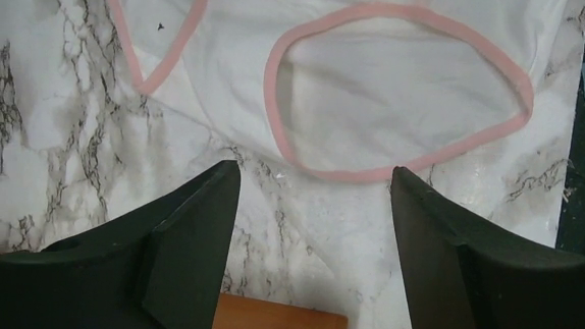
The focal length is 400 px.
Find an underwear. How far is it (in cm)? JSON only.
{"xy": [357, 28], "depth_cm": 24.8}
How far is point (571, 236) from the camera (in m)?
0.243
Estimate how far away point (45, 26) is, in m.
0.271
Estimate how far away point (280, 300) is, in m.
0.262
